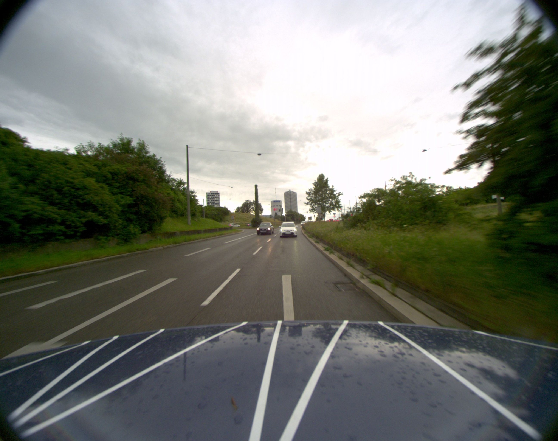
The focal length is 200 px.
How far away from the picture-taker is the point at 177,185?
3061 cm

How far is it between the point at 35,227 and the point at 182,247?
7181mm

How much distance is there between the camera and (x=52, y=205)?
29.2 ft

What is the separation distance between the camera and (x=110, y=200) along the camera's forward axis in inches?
437

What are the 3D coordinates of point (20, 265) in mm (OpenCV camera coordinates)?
(-8779, 1434, 6623)

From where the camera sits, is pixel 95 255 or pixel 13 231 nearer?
pixel 13 231

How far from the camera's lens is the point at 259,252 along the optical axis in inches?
435

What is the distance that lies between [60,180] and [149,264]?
6040 millimetres

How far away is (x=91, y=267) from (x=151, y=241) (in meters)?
7.10

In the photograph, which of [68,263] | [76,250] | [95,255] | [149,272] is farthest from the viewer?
[76,250]

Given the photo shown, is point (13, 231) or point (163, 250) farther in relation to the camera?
point (163, 250)

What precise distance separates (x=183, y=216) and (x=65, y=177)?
716 inches

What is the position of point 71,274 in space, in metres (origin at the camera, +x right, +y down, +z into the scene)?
(-7.62, 1.87, 7.16)

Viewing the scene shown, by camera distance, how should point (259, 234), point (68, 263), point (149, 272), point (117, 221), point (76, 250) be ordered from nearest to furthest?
point (149, 272) → point (68, 263) → point (76, 250) → point (117, 221) → point (259, 234)

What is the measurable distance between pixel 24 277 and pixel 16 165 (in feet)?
19.8

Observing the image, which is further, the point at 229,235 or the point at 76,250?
the point at 229,235

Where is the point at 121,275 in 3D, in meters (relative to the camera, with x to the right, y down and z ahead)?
(-5.42, 1.81, 6.68)

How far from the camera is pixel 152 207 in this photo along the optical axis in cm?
1626

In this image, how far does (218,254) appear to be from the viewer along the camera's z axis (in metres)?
10.6

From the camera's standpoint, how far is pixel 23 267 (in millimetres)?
6533

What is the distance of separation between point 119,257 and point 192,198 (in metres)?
20.4

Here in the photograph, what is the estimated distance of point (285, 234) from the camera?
68.2 ft

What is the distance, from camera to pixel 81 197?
9.58 metres
